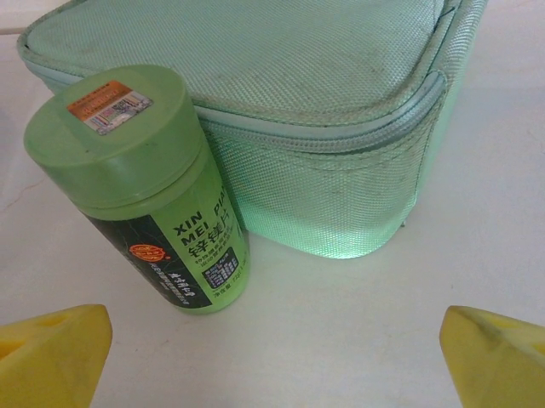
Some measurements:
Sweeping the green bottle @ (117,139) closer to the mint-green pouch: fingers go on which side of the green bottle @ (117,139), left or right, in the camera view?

left

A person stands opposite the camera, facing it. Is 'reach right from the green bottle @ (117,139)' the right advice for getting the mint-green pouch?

no

